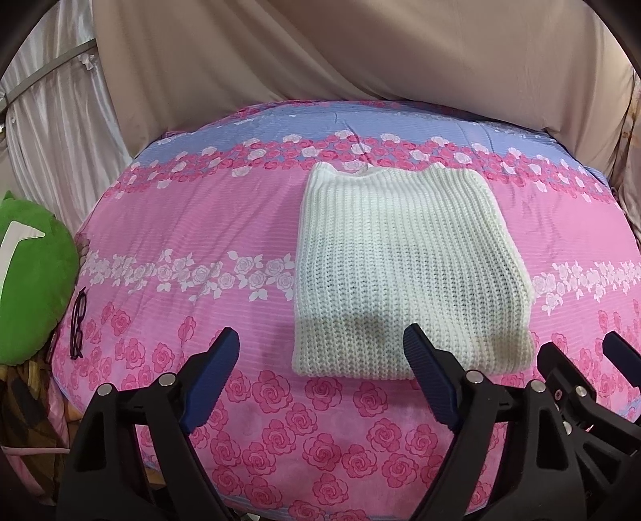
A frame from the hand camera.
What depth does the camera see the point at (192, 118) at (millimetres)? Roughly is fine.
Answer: approximately 596 millimeters
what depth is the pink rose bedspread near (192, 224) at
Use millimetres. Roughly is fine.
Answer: approximately 330 millimeters
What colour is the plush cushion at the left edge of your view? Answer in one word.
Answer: Green
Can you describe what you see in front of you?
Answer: A folded knit garment lies on a floral-patterned bedspread, with a plush cushion at the left and my gripper jaws visible along the bottom.
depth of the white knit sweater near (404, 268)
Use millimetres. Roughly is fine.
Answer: approximately 191 millimeters
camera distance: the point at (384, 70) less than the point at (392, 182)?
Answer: no
